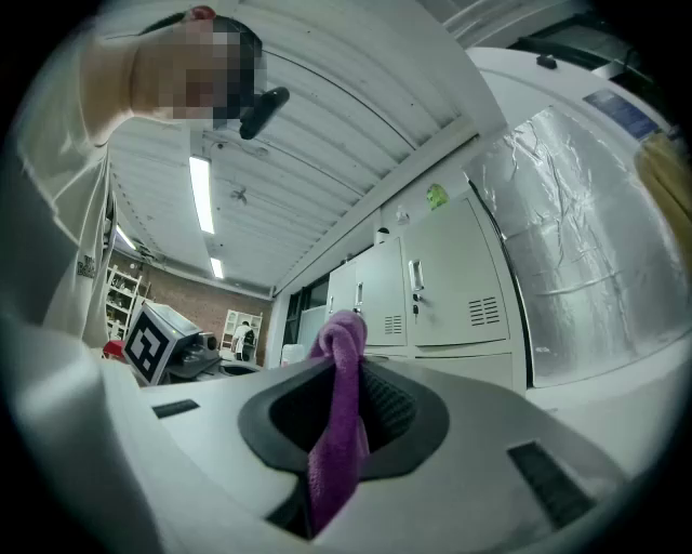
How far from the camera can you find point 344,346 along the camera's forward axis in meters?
0.099

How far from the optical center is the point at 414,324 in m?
0.445

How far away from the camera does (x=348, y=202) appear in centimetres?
179.1

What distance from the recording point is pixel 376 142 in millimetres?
1136

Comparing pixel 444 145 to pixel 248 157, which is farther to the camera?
pixel 248 157

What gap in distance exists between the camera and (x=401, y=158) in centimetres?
124.1

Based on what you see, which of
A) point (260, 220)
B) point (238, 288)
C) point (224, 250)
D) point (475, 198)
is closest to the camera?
point (475, 198)

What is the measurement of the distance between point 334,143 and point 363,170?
1.221ft

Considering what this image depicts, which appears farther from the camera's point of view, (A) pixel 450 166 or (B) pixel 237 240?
(B) pixel 237 240

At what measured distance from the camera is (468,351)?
31.4 cm

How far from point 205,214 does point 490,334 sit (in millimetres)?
2403

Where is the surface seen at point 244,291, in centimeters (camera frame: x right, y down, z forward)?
(-292.9, 48.0, 428.1)

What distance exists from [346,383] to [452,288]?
40.8 centimetres

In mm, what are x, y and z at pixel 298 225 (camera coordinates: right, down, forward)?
(-660, -690, 2183)

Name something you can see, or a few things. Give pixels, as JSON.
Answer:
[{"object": "cloth", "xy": [341, 423]}]

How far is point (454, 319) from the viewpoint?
36.1cm

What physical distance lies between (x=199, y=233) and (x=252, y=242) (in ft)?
3.276

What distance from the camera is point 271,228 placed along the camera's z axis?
225.0 centimetres
